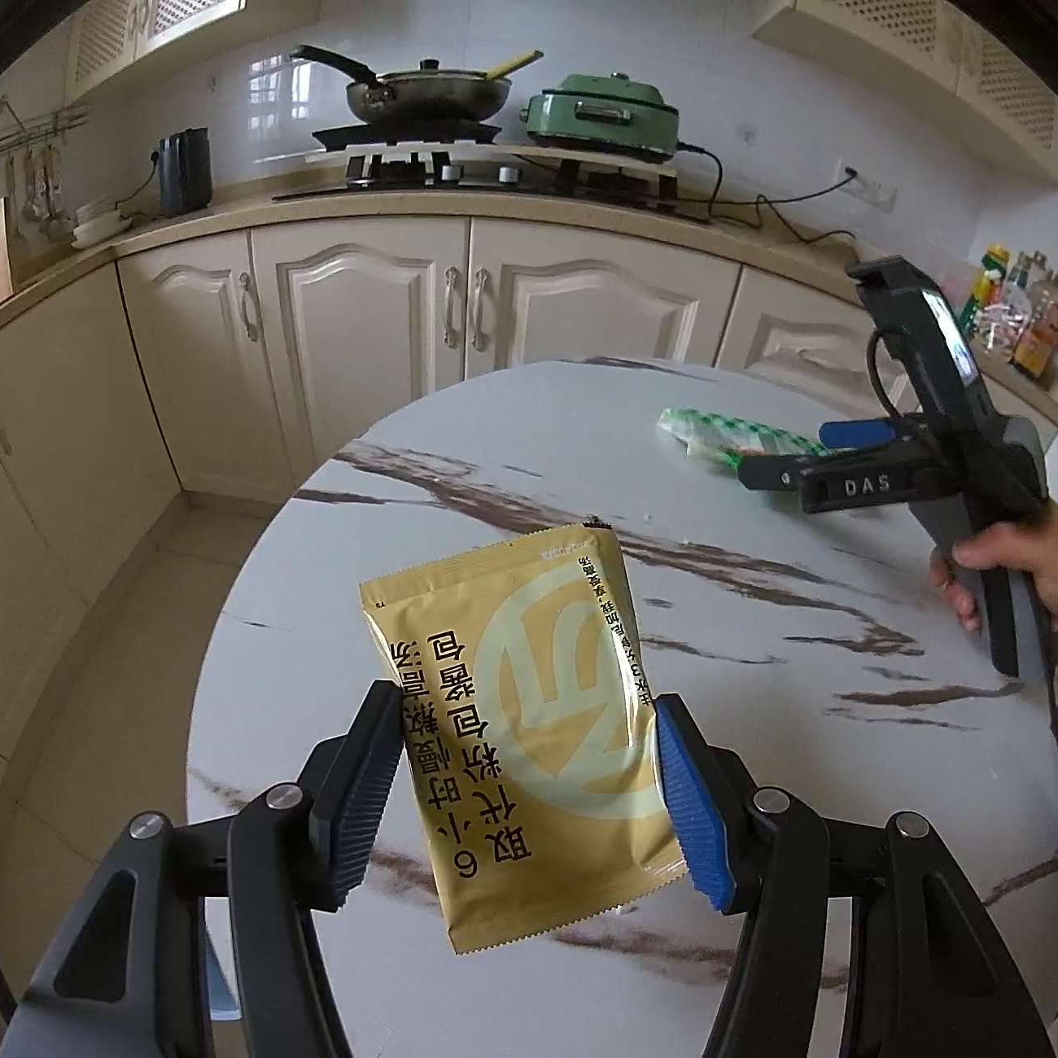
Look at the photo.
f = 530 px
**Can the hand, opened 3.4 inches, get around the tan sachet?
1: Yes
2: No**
1

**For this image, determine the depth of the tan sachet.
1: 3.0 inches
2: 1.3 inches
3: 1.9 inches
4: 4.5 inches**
4

